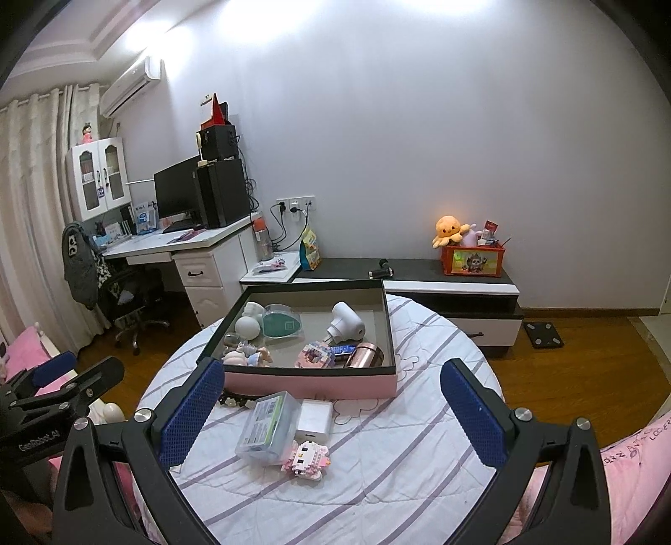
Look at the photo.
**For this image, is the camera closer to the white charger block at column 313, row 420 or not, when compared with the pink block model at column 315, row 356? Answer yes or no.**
yes

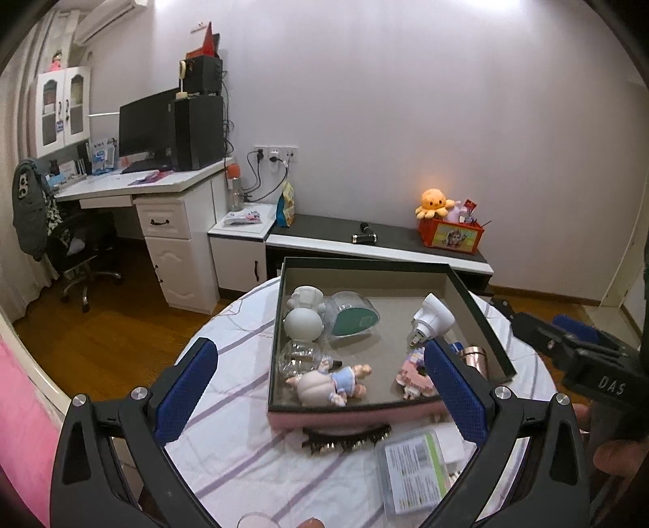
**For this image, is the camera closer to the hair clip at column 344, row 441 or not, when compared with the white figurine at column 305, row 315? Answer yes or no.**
yes

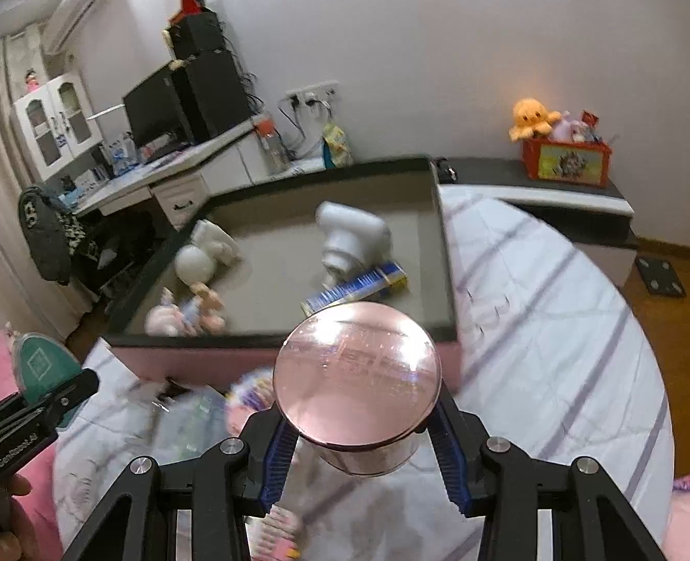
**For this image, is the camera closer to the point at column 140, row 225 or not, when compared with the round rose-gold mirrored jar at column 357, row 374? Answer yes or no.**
no

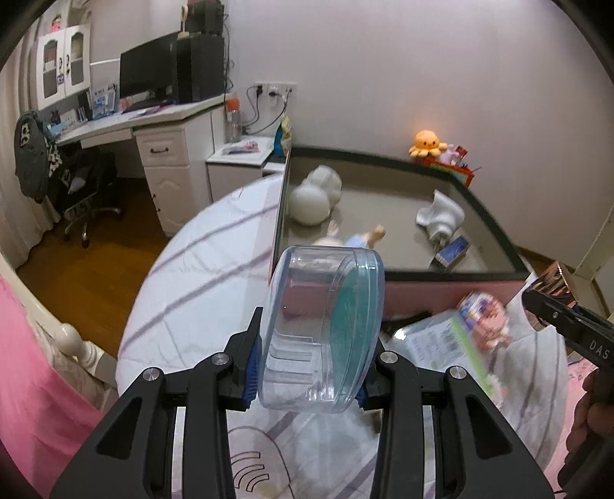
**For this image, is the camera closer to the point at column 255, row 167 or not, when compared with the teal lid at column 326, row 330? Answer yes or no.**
no

